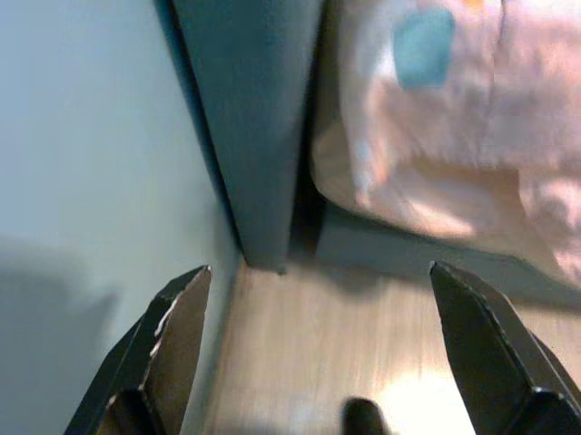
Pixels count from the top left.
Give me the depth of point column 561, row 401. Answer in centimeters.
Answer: 6.4
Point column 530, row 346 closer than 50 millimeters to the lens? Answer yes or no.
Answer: No
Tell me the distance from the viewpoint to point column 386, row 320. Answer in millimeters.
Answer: 732
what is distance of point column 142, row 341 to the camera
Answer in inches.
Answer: 2.9
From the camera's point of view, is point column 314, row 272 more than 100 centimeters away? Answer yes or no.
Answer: No
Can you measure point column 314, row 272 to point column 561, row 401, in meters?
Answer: 0.717
